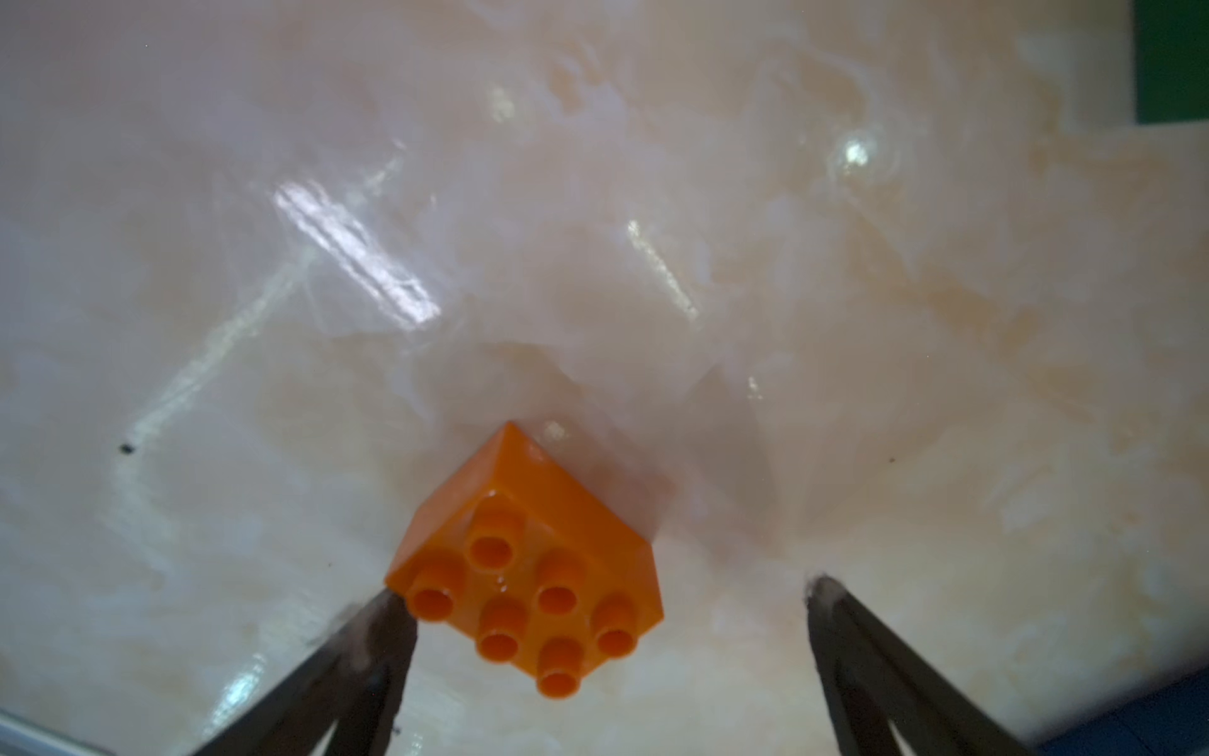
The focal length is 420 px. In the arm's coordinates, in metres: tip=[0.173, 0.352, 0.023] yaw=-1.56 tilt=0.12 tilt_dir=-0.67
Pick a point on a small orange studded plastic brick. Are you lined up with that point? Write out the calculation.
Small orange studded plastic brick: pixel (531, 575)
Going straight down, the gripper lands at: (607, 610)
Error right in the image: about -0.016 m
Error up in the image: about 0.017 m
Image right, in the arm's axes = (cos(yaw), sin(yaw)) = (cos(-1.56), sin(-1.56)) = (0.011, -1.000)
Image up, in the arm's axes = (-sin(yaw), cos(yaw)) = (1.000, 0.011)
Move = error right * image right + error up * image up = -0.016 * (0.011, -1.000) + 0.017 * (1.000, 0.011) = (0.017, 0.016) m
Goal = tip + move = (0.173, 0.352) + (0.017, 0.016) = (0.190, 0.368) m
Distance to move = sqrt(0.017^2 + 0.016^2) = 0.023 m
Lined up (within 0.02 m)? 0.023 >= 0.02, so no
